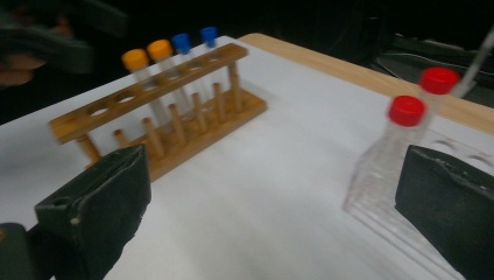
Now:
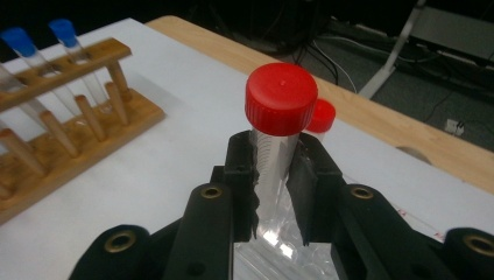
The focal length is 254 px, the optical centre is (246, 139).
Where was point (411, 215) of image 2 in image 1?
out of view
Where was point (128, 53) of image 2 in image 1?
[245, 54]
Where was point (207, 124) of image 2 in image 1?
[305, 114]
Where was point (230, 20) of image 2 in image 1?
[293, 41]
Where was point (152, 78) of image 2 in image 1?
[250, 80]
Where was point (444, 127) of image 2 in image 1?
out of view
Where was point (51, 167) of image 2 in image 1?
[188, 140]
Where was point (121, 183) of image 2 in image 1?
[239, 156]
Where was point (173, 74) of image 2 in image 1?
[267, 76]
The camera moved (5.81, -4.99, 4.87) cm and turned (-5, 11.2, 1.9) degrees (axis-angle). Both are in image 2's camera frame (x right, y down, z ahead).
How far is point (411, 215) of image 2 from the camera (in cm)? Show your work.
Same point in image 1: out of view, so can't triangulate
Depth ≈ 24.5 cm
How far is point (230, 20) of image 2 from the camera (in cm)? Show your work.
Same point in image 1: (293, 41)
Lens distortion: small
With the camera's turn undone = (293, 41) rotated by (5, -11.2, -1.9) degrees = (240, 16)
Shift in x = 240 − 230 = 10 px
Pixels from centre = 240 − 246 = -6 px
Depth = (focal length × move right − pixels from centre × move ahead) ÷ shift = (254 × 5.81 − (-6) × 4.87) ÷ 10 = (1475.74 − (-29.22)) ÷ 10 = 1504.96 ÷ 10 = 150.5 cm
